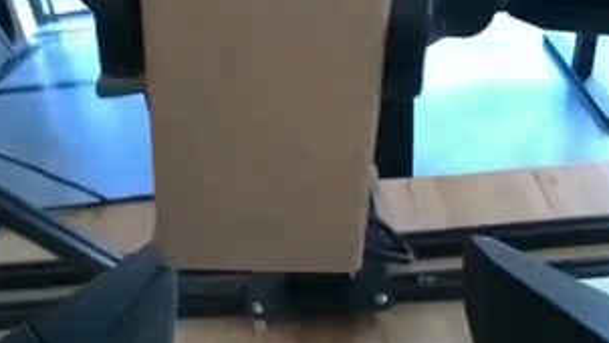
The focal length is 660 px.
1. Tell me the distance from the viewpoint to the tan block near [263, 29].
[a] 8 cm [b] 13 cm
[a] 8 cm
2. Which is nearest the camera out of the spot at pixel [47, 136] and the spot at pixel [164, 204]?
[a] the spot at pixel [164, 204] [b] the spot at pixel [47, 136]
[a] the spot at pixel [164, 204]
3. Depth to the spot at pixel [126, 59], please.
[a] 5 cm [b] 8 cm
[b] 8 cm
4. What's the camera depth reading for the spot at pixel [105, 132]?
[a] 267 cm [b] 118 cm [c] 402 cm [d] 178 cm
[a] 267 cm
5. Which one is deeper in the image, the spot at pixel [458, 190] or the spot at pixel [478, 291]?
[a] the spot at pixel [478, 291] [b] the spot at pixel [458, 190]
[b] the spot at pixel [458, 190]
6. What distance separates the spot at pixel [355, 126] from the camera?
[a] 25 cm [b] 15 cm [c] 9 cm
[c] 9 cm
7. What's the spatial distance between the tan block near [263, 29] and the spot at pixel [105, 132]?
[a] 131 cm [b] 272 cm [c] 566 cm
[b] 272 cm
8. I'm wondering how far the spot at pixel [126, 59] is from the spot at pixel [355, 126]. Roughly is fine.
3 cm
